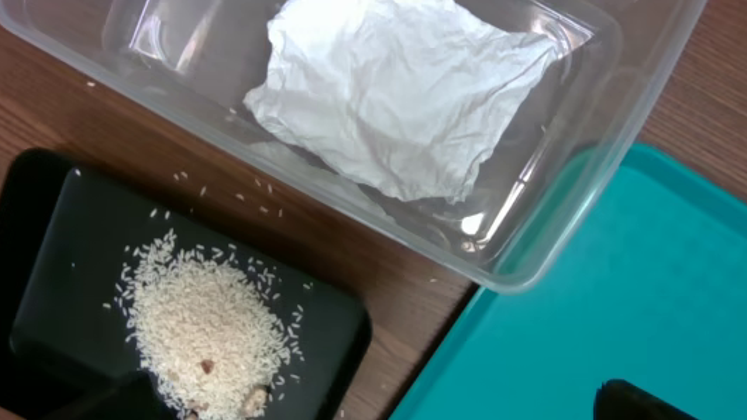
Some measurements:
The depth of the teal tray at (675,305) is 320 mm.
The depth of the black tray at (68,220) is 350 mm.
